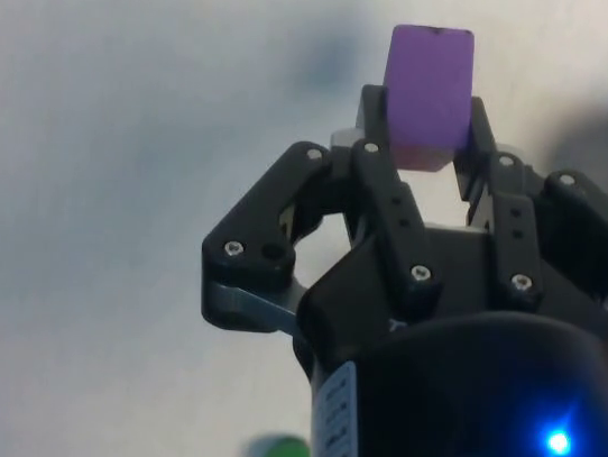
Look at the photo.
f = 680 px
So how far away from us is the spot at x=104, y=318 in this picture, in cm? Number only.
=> 40.8
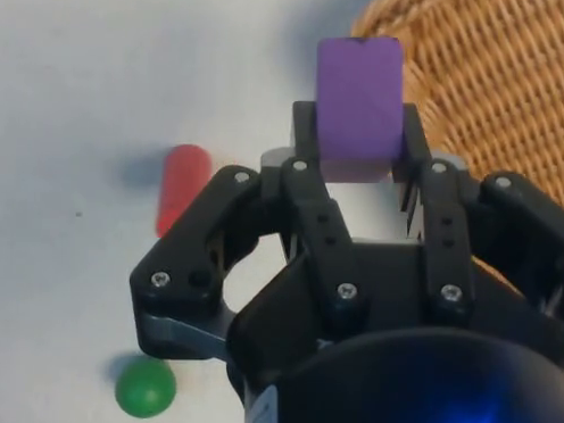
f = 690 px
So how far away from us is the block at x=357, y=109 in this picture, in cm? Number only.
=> 20.5
